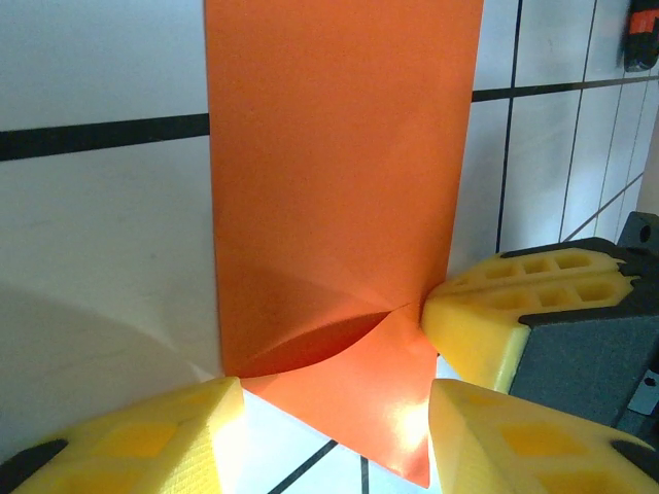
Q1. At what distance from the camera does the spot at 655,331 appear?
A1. The estimated depth of the spot at 655,331 from the camera is 10.7 cm.

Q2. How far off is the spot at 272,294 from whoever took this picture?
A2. From the viewpoint of this photo, the spot at 272,294 is 9.7 cm away.

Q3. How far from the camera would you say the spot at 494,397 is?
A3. The depth of the spot at 494,397 is 7.9 cm.

